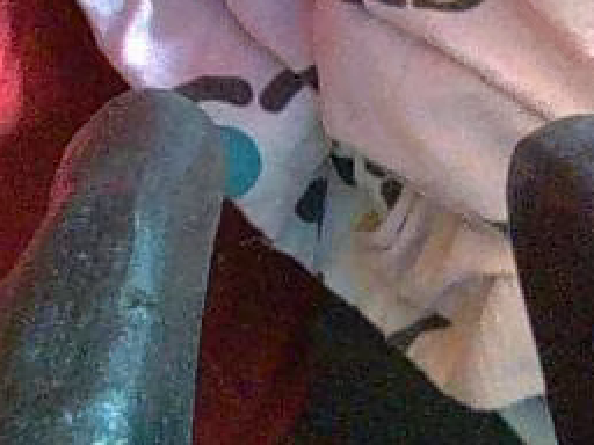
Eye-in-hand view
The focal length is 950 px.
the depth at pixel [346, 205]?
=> About 14.9 inches from the camera.
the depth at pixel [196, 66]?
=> About 12.4 inches from the camera.
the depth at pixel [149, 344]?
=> About 2.6 inches from the camera.
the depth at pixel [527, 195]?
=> About 4.1 inches from the camera.
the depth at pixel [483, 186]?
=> About 11.3 inches from the camera.
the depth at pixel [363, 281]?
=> About 15.3 inches from the camera.
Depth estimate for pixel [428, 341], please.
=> The camera is 14.2 inches from pixel [428, 341].
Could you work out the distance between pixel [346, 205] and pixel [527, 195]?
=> Straight line: 10.8 inches.
